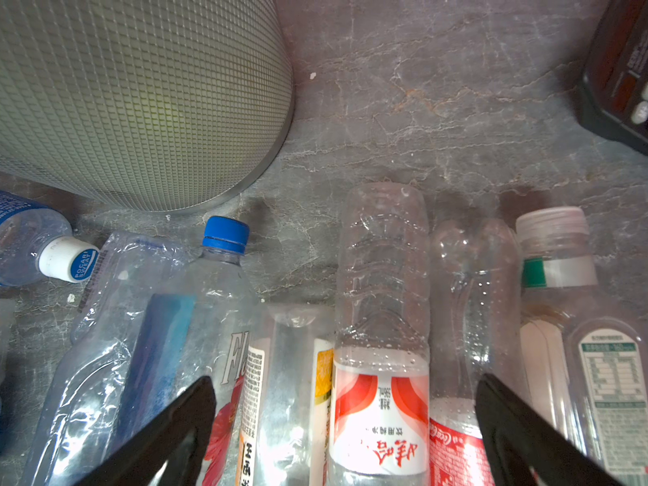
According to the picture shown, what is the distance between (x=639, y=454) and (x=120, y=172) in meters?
0.330

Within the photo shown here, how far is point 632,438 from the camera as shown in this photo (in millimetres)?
135

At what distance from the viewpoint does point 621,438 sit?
0.136 metres

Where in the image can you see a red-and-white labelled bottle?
[380,273]

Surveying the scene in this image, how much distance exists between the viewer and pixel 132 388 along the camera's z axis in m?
0.173

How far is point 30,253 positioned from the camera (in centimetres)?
22.9

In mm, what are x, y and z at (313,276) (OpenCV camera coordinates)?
(-8, 26, 231)

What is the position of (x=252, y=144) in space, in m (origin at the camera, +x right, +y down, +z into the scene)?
(-0.056, -0.073, 0.220)

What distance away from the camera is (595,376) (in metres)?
0.143

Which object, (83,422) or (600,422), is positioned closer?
(600,422)

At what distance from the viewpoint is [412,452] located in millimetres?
147

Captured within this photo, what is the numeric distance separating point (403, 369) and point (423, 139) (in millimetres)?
180

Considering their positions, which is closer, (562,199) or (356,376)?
(356,376)

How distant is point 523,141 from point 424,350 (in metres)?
0.193

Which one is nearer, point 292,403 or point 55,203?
point 292,403

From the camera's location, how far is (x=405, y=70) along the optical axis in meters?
0.251

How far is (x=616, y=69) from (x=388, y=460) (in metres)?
0.310

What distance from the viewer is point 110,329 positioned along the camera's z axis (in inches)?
7.43
